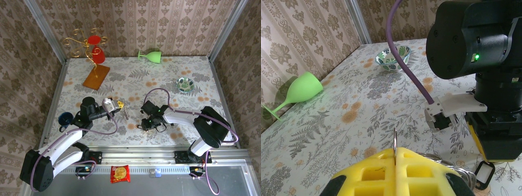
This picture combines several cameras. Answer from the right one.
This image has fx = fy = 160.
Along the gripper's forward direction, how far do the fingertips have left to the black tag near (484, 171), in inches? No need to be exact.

About 4 inches.

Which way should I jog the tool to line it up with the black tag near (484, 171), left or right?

The answer is right.

